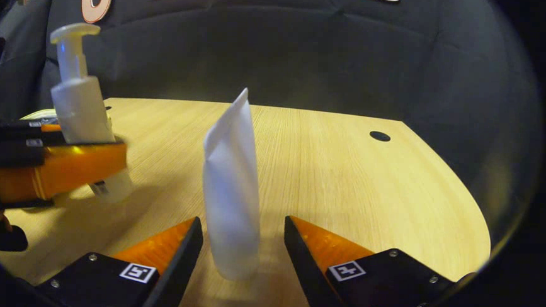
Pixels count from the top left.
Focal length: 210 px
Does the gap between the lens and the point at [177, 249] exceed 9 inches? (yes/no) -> no
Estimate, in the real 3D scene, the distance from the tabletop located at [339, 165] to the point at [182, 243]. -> Just about 11.6 inches.
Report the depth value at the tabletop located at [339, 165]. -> The tabletop located at [339, 165] sits about 13.7 inches away.
